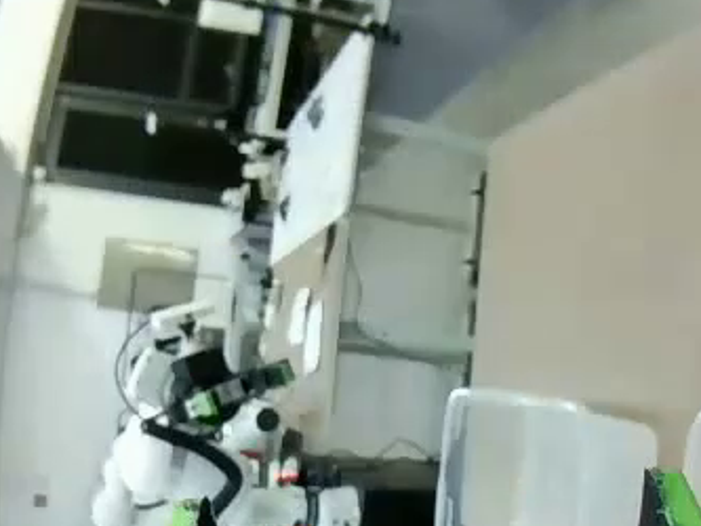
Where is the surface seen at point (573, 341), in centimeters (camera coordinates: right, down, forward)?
(26.3, 9.2, 87.3)

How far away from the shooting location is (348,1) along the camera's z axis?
5312 millimetres

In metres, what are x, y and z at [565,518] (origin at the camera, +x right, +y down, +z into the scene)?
(0.248, 0.296, 0.829)

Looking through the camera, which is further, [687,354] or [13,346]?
[13,346]

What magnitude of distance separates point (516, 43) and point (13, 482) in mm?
4429

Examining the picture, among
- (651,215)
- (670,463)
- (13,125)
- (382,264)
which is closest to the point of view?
(670,463)

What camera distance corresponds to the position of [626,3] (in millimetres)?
2319

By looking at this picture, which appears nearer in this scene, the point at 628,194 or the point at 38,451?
the point at 628,194

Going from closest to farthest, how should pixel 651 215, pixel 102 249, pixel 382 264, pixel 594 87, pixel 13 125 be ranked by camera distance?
pixel 651 215
pixel 594 87
pixel 382 264
pixel 13 125
pixel 102 249

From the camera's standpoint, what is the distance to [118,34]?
532.7 cm

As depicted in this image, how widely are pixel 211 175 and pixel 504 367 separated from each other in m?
4.713

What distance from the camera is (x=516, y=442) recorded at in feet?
3.178

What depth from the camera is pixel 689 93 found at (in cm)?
71.9

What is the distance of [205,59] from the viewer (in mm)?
5499

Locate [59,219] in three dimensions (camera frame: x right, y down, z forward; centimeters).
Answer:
(-208.5, -33.0, 523.2)

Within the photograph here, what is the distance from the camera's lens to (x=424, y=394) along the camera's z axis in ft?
10.181

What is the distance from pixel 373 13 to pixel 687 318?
16.537ft

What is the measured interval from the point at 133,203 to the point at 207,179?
22.10 inches

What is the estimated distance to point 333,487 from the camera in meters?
2.142

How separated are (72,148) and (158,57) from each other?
35.75 inches

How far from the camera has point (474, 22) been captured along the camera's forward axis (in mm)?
3572

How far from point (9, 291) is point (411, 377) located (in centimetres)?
332.2

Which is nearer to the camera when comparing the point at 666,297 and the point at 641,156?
the point at 666,297
